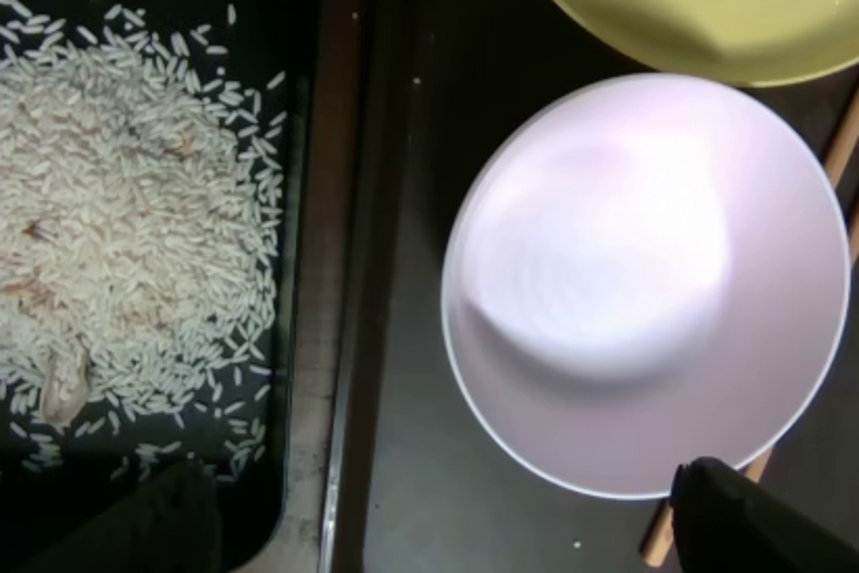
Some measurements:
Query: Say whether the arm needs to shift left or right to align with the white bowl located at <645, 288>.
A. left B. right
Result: B
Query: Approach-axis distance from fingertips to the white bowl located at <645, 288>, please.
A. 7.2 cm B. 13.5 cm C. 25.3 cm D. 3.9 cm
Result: B
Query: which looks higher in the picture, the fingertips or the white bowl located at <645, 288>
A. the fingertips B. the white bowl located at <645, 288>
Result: B
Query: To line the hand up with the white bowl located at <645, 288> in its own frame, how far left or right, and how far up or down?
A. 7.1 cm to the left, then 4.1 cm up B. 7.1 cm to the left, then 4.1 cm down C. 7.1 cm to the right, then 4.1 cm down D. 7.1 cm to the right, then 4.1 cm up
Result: C
